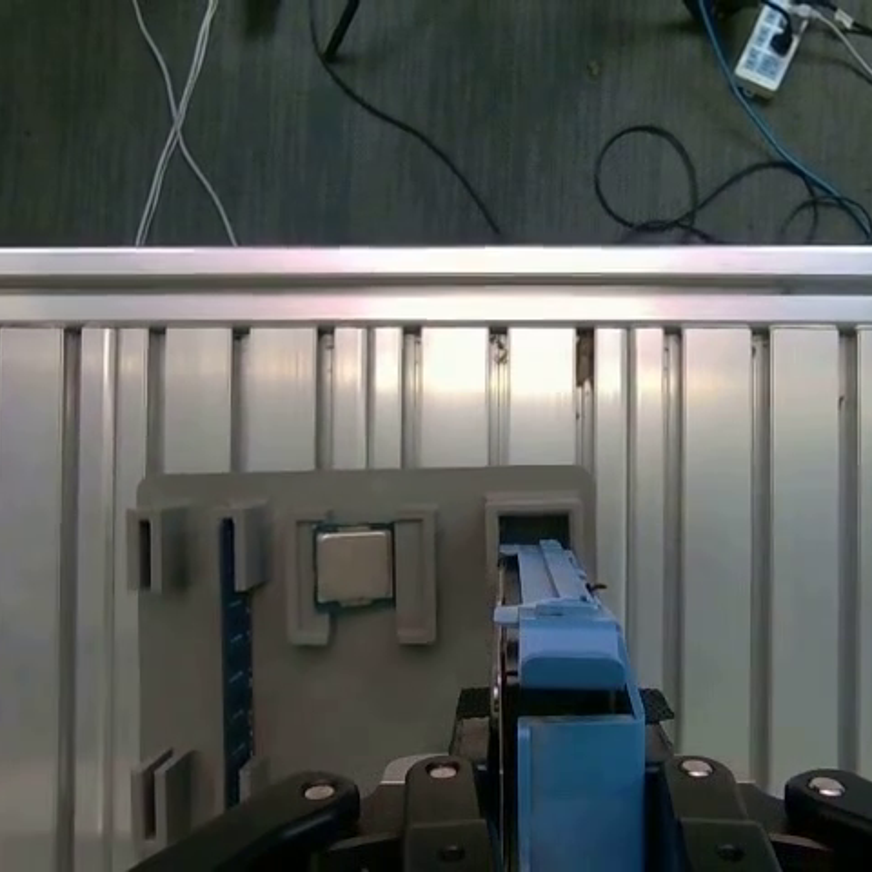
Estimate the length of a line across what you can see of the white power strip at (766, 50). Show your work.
Actual size ≈ 7.6 cm
Endpoints: (747, 42), (790, 61)
Size in the image = √((790 - 747)² + (61 - 42)²) = 47 px
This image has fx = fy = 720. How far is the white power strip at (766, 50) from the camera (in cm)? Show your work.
Depth = focal length · actual size / size in the image = 720 · 7.6 / 47 = 116.4 cm
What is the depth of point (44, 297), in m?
0.34
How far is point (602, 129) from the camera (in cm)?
118.2
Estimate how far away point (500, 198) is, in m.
1.18
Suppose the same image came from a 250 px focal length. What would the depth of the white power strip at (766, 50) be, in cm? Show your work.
Depth = focal length · actual size / size in the image = 250 · 7.6 / 47 = 40.4 cm
